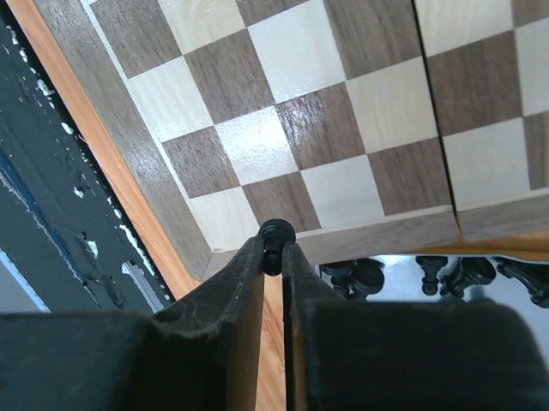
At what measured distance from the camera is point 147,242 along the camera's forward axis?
24.4 centimetres

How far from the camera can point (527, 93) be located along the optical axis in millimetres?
124

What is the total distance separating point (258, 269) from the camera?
12.8 cm

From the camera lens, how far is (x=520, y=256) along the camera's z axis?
17.2cm

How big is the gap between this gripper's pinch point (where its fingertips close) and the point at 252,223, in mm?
36

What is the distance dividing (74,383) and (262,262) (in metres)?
0.110

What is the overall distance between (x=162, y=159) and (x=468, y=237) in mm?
144

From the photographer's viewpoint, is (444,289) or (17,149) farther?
(17,149)

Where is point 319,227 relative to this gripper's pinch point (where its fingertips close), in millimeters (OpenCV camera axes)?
(22, -7, 24)

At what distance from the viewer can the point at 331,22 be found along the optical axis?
0.130 metres

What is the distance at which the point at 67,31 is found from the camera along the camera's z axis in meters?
0.159

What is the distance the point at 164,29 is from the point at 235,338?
0.125m

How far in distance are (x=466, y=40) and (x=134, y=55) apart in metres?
0.129

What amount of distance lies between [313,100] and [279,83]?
0.050 feet

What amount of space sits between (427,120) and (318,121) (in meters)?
0.042

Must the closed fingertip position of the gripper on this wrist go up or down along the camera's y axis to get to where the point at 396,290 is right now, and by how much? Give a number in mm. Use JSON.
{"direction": "down", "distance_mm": 32}

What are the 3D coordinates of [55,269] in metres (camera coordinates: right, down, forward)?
(-0.163, 0.047, 0.278)

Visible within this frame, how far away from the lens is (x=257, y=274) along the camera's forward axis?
0.128 metres

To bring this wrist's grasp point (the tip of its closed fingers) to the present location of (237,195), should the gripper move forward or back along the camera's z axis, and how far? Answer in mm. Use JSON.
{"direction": "forward", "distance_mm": 28}

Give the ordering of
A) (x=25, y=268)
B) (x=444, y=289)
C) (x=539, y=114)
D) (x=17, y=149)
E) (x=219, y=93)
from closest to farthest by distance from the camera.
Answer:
(x=539, y=114) < (x=219, y=93) < (x=444, y=289) < (x=17, y=149) < (x=25, y=268)

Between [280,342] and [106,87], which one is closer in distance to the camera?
[106,87]

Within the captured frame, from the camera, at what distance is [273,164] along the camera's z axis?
16.4 centimetres

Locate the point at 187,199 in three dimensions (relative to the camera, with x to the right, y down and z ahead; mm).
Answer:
(-43, -3, 186)

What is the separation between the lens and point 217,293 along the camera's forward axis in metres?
0.091

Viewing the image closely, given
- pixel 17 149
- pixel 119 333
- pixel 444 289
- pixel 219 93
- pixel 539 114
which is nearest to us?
pixel 119 333

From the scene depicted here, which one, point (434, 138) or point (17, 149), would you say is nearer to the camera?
point (434, 138)

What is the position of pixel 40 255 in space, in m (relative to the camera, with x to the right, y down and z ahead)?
(-0.171, 0.037, 0.274)
